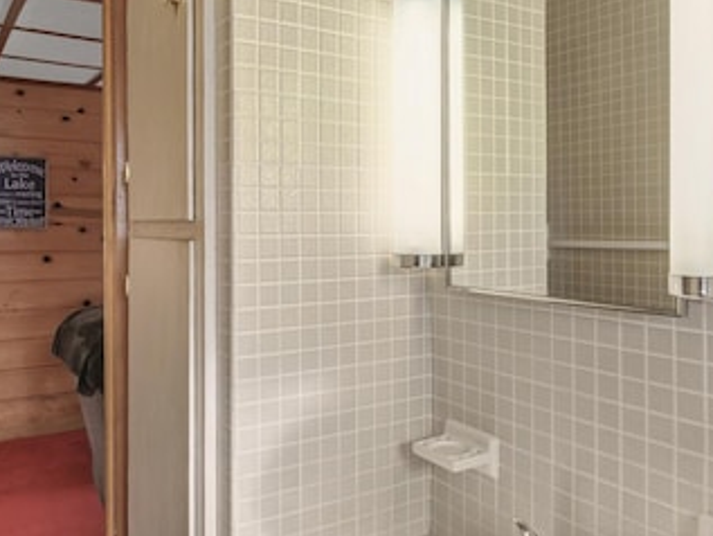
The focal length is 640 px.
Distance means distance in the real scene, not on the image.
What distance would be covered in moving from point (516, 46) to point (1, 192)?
153 inches

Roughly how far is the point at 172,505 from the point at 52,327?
3.41 m

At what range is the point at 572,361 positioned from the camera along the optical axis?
104 cm

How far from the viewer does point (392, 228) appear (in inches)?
49.2

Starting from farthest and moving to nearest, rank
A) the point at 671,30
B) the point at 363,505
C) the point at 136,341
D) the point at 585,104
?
the point at 136,341
the point at 363,505
the point at 585,104
the point at 671,30

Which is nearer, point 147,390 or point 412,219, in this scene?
point 412,219

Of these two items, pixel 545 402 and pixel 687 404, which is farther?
pixel 545 402

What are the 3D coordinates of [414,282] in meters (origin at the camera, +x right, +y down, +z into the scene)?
(0.11, 0.03, 1.30)

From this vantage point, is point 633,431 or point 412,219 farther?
point 412,219

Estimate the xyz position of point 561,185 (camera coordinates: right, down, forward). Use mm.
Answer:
(333, -138, 1076)

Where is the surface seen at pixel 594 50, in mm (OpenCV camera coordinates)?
(365, -337, 999)

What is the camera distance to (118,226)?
1697 mm

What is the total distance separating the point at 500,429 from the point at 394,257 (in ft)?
1.17

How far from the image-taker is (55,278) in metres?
4.26

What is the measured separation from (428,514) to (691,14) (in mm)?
1010

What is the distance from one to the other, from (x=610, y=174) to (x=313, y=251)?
50 cm

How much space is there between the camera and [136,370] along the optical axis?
5.15 feet

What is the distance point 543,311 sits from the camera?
1.09 meters

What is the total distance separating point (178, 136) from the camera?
1.23 m

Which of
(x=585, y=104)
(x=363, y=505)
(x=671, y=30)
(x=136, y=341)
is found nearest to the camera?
(x=671, y=30)

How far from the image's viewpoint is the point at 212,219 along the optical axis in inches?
44.7

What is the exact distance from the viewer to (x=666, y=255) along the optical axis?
0.89 m

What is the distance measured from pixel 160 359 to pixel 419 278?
0.57 m
